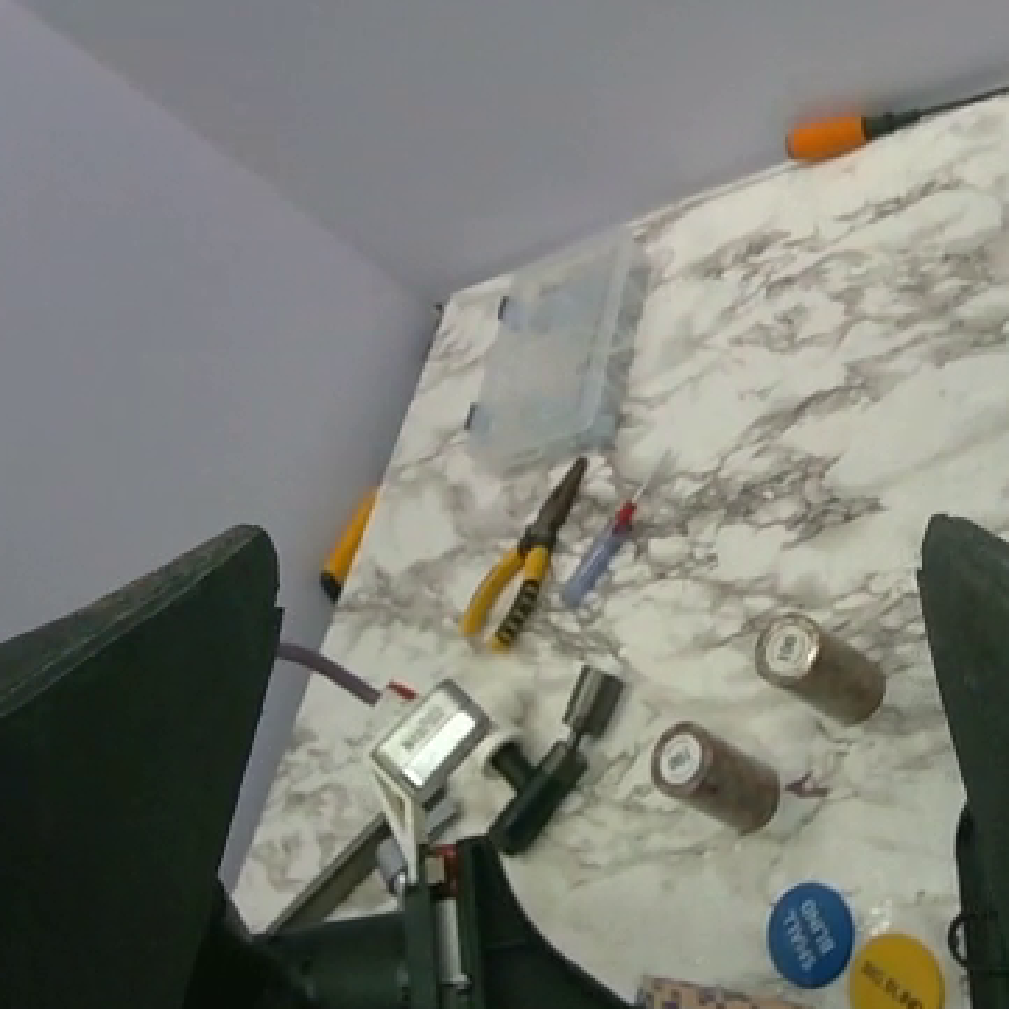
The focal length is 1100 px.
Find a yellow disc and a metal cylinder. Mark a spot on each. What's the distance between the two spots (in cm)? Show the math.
Yellow disc: pixel (895, 976), depth ~ 51.2 cm
Metal cylinder: pixel (803, 661), depth ~ 55.8 cm
Offset in the image plane ~ 14.4 cm
Depth offset = 55.8 - 51.2 = 4.6 cm
Straight-line distance = sqrt(offset in the image plane**2 + depth offset**2) = sqrt(14.4**2 + 4.6**2) = 15.1 cm
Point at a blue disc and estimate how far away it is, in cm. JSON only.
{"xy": [809, 926], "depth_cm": 55.2}
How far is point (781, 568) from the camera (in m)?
0.69
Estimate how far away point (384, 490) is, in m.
1.04
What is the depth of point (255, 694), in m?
0.14
